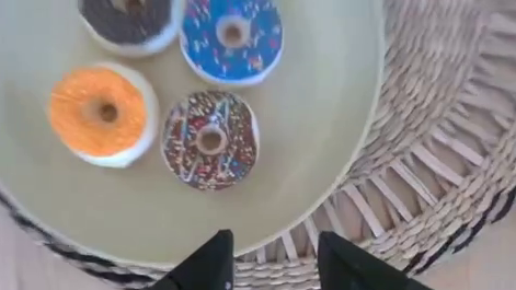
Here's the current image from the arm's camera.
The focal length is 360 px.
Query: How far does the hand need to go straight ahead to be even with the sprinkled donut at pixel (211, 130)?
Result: 3 in.
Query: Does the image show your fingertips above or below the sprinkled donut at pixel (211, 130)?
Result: Below.
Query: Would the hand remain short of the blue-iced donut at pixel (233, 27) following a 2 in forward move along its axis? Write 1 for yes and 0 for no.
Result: 1
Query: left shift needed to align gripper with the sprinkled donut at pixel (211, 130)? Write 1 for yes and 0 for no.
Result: 1
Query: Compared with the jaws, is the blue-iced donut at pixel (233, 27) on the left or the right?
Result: Left.
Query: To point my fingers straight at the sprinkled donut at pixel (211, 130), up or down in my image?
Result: Up.
